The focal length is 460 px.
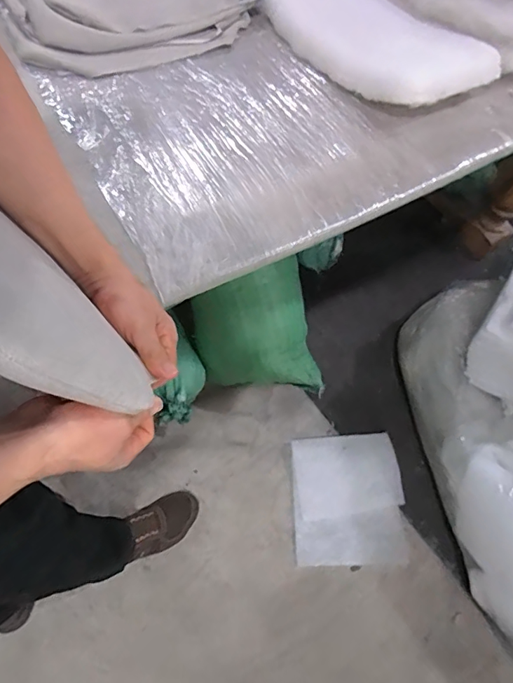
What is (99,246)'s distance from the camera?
45.2 centimetres

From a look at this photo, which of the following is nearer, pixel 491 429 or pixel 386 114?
pixel 386 114

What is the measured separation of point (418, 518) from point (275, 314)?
0.612 m

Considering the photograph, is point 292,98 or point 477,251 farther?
point 477,251

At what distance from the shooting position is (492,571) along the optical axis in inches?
38.52

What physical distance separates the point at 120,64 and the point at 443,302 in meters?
0.945

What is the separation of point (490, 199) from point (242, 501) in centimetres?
123.2

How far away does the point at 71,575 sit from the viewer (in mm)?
800

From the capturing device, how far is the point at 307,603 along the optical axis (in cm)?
108.5

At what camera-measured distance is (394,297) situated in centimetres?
159.7

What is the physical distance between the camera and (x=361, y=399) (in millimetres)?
1358

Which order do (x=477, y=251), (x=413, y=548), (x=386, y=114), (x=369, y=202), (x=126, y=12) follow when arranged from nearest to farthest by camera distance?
(x=369, y=202) < (x=386, y=114) < (x=126, y=12) < (x=413, y=548) < (x=477, y=251)

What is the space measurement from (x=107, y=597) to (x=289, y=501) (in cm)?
46.2

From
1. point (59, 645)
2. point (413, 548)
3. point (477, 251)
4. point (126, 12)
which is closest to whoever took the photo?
point (126, 12)

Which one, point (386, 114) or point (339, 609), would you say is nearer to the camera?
point (386, 114)

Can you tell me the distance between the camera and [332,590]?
111.3 centimetres

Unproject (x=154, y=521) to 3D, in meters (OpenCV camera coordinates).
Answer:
(-0.232, 0.403, 1.068)

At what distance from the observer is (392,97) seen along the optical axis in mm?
726

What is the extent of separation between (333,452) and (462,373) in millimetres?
365

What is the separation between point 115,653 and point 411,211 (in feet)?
5.511

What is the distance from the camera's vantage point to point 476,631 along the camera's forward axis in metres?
1.055

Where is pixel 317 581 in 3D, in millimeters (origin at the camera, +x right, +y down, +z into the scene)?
(140, 552, 1123)

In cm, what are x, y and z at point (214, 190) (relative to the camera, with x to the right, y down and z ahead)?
(-6.1, -21.5, 63.9)
